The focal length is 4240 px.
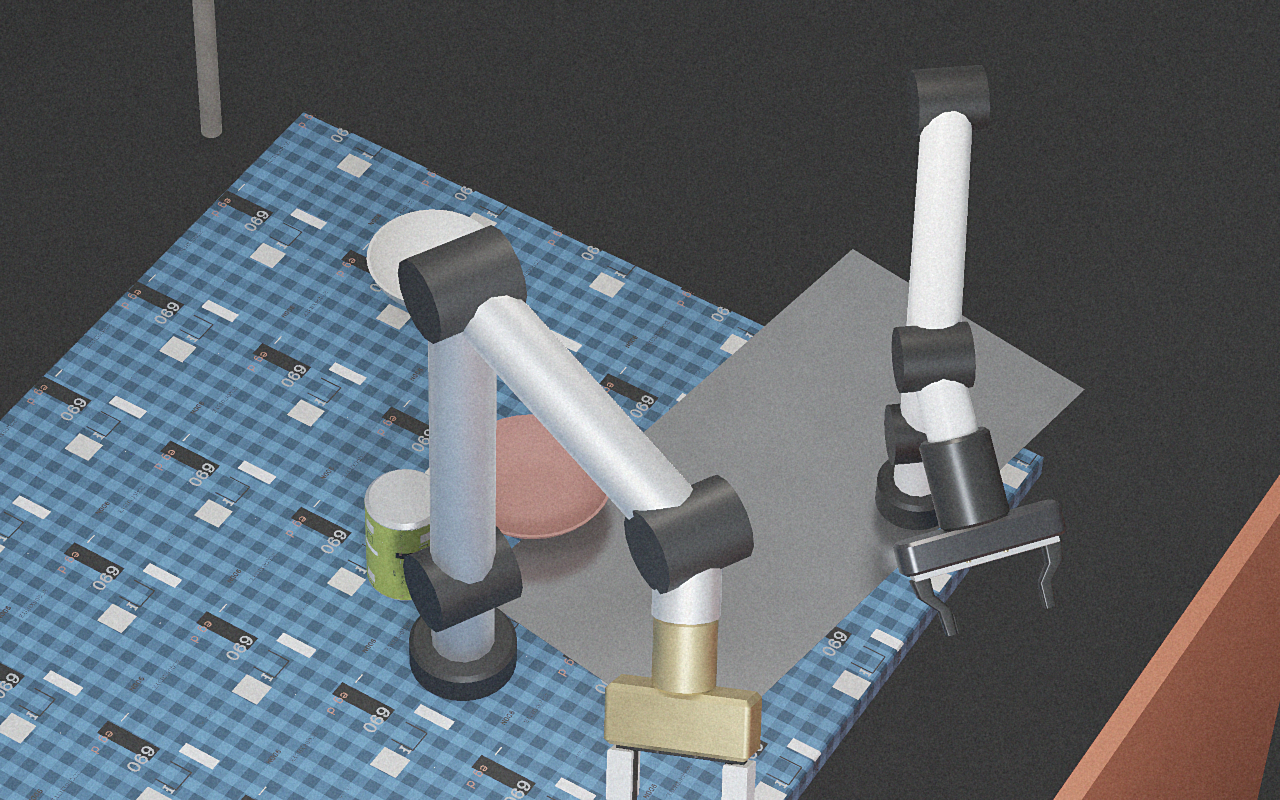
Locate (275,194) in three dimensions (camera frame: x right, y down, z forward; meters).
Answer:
(-0.371, -0.209, 4.314)

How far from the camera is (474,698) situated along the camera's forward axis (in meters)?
3.881

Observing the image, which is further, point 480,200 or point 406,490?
point 480,200

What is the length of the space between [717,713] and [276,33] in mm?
2441

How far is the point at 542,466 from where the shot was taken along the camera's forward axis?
13.364 ft

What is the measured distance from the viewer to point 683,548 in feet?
11.511

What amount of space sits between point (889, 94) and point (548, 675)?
6.601 ft

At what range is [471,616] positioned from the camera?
381.2 cm

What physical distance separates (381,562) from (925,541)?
0.561 metres

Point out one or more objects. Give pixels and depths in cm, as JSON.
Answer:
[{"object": "can", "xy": [395, 528], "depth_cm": 388.3}]

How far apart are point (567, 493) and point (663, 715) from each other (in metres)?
0.518

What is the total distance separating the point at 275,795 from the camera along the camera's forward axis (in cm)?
380.9

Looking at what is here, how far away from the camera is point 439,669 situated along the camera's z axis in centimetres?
386.6

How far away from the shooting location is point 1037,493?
528.7 centimetres

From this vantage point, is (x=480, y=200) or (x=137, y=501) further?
(x=480, y=200)

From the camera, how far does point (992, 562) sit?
521.0 centimetres

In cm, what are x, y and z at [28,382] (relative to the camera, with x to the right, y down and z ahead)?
(-77.3, -2.2, 536.3)
